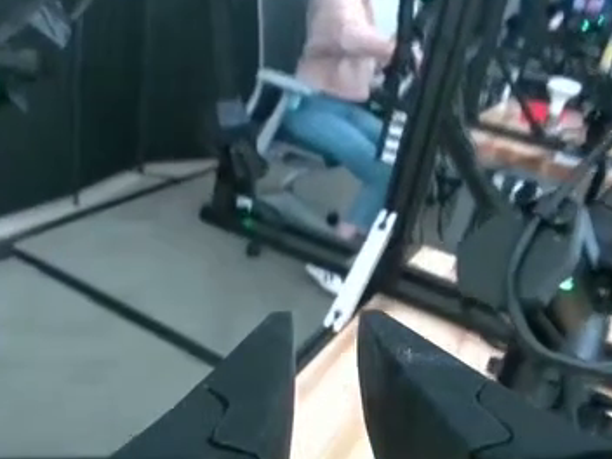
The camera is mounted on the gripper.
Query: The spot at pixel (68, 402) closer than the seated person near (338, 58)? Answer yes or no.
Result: Yes
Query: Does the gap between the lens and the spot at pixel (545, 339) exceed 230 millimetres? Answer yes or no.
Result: Yes
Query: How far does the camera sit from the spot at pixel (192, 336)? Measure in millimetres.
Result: Around 1941 millimetres
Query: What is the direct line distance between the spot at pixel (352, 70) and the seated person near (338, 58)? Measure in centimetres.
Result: Around 6.4 centimetres
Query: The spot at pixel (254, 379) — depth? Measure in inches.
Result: Around 3.0 inches
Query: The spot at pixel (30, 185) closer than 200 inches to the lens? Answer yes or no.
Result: Yes
